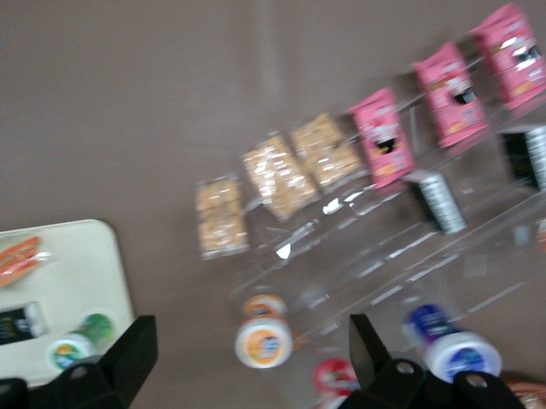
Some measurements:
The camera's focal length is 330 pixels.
Estimate how far from the lens the orange-lidded canister at x=263, y=342 is. In centimetres, please. Tell me briefly. Depth: 36.3 cm.
How much higher or lower than the tool line is the orange-lidded canister at x=263, y=342, as seen by the wrist camera in centimetres? Answer in a sentence. Go 12.5 cm down.
